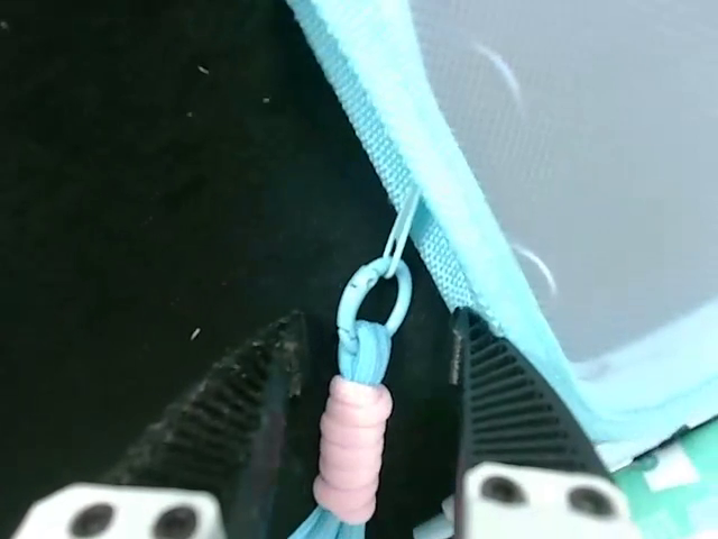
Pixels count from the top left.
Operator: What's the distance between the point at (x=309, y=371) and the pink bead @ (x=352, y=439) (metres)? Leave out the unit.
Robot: 0.022
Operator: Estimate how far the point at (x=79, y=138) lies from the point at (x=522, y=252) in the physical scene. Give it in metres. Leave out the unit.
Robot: 0.117
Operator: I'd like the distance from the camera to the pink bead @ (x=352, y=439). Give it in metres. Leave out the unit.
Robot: 0.125
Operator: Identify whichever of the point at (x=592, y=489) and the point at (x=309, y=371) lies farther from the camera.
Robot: point at (x=309, y=371)
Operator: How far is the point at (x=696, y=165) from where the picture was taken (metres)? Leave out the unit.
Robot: 0.139
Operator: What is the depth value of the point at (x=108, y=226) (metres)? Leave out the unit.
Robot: 0.127
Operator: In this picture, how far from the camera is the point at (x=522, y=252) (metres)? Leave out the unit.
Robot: 0.141
